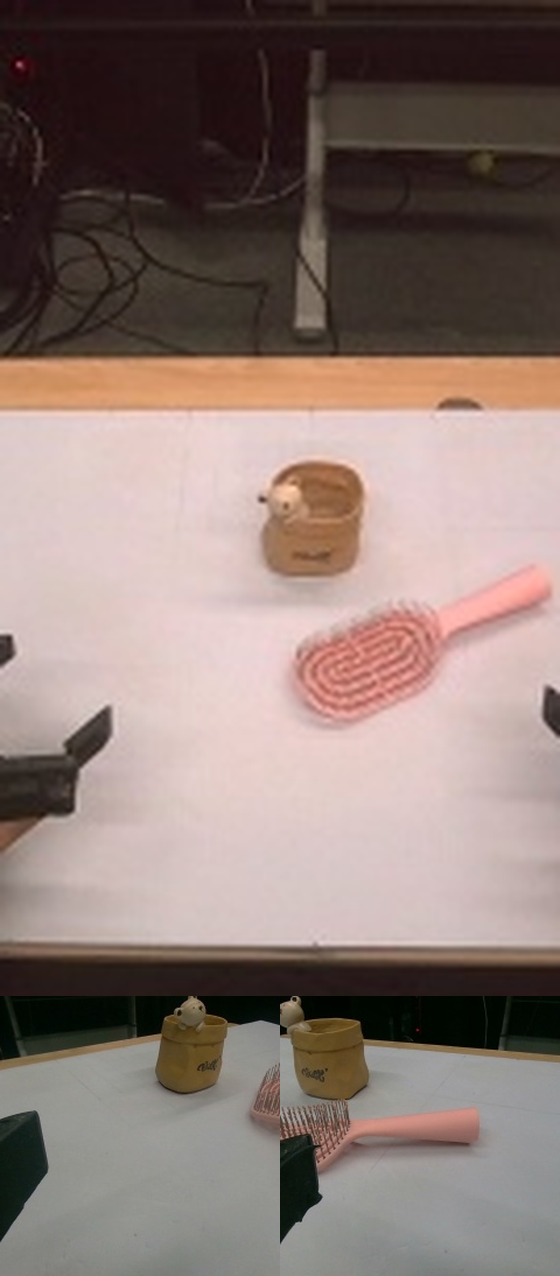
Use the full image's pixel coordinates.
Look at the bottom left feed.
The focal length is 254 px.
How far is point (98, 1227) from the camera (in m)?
0.160
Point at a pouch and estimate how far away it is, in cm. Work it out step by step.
Position in the image: (189, 1052)
Endpoints: (162, 1040), (222, 1050)
Size in pixels = √((222 - 162)² + (1050 - 1040)²) = 61 px
Actual size ≈ 7.2 cm
Depth = focal length × actual size / size in pixels = 254 × 7.2 / 61 = 30.0 cm
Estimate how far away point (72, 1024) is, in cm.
162.4
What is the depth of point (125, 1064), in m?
0.387
